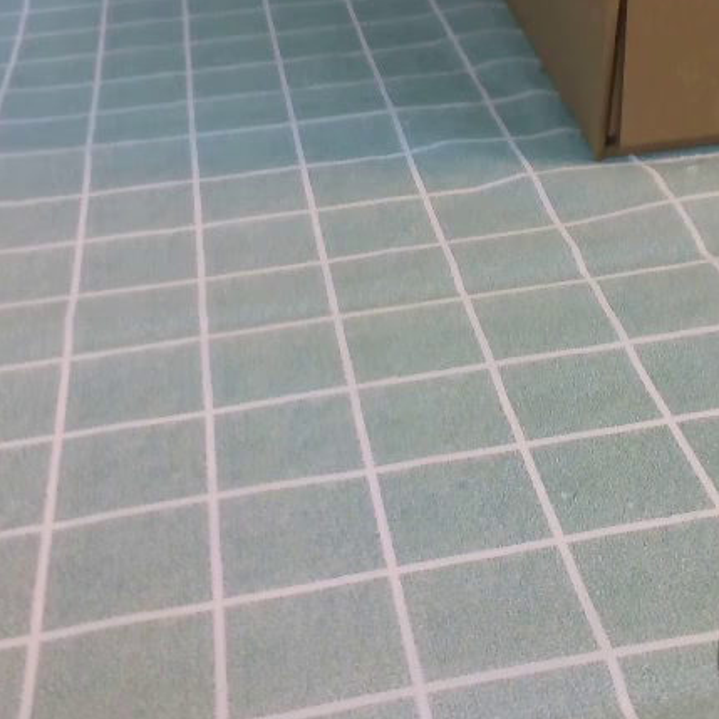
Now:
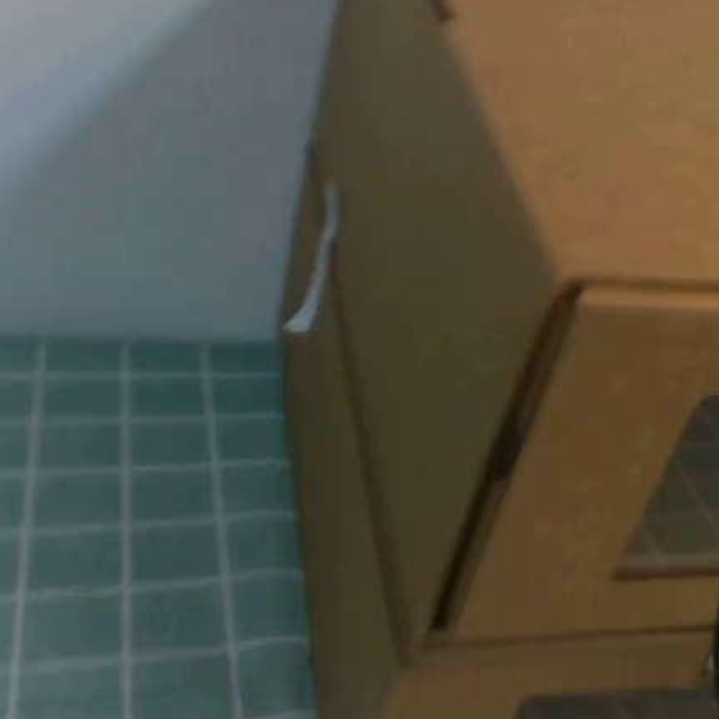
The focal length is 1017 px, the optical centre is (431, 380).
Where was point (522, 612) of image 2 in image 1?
out of view
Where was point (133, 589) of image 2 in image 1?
[373, 51]
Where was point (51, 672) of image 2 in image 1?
[316, 91]
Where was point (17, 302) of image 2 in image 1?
out of view
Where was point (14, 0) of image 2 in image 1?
out of view
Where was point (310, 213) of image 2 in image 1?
out of view
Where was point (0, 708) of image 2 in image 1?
[280, 109]
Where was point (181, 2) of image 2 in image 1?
out of view
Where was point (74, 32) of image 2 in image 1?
out of view
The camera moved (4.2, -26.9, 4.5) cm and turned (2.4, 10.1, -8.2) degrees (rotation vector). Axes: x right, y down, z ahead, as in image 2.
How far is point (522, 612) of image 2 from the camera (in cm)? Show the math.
Same point in image 1: out of view, so can't triangulate
Depth ≈ 31.7 cm
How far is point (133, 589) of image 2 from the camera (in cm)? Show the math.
Same point in image 1: (373, 51)
Lens distortion: small
Corrected for the turn = (373, 51) rotated by (-2.4, -10.1, 8.2) degrees = (238, 73)
Shift in y = 73 − 589 = -516 px
Pixels from centre = 73 − 380 = -307 px
Depth = (focal length × move down − pixels from centre × move ahead) / shift = (1017 × (-26.9) − (-307) × 4.5) / (-516) = (-27357.3 − (-1381.5)) / (-516) = -25975.8 / (-516) = 50.3 cm
